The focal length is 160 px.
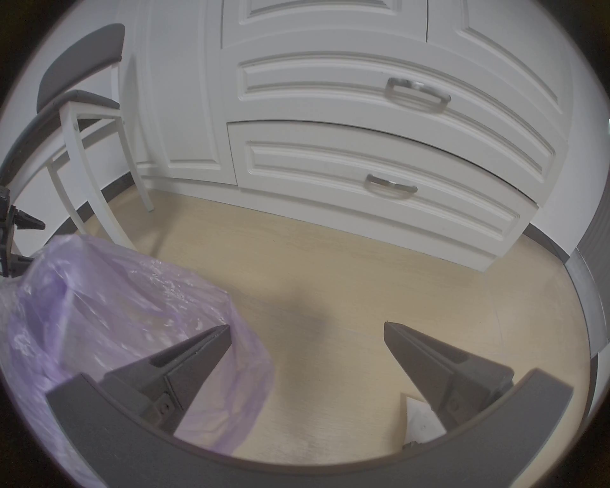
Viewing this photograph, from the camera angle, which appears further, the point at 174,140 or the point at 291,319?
the point at 174,140

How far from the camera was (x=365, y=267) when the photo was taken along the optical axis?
367 millimetres

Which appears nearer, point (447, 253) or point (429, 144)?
point (429, 144)

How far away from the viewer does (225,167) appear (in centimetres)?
41.7

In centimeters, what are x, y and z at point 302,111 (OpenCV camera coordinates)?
(-0.4, -25.6, 26.7)

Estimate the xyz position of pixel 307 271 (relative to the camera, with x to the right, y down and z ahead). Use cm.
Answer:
(0.4, 5.9, 35.5)

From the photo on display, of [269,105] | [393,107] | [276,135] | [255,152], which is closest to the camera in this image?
[393,107]

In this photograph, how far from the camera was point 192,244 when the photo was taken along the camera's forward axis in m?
0.394

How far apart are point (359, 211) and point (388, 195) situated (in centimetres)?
8.2

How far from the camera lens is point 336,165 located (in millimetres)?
325

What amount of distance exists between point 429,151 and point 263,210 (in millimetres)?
448

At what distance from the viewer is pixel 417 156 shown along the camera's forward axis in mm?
252

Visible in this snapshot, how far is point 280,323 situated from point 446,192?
420 mm

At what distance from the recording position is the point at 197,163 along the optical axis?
440mm

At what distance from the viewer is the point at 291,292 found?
0.319m

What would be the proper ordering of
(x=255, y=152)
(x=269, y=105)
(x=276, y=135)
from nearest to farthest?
(x=269, y=105)
(x=276, y=135)
(x=255, y=152)

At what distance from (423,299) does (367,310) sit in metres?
0.140

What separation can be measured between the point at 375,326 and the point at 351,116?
1.261ft

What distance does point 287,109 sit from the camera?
271mm

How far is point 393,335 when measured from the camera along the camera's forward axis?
0.082 metres

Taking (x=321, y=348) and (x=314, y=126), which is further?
(x=314, y=126)

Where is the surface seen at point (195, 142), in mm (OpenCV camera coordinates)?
(-329, -305, 386)

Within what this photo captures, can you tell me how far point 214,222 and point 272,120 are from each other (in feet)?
1.082
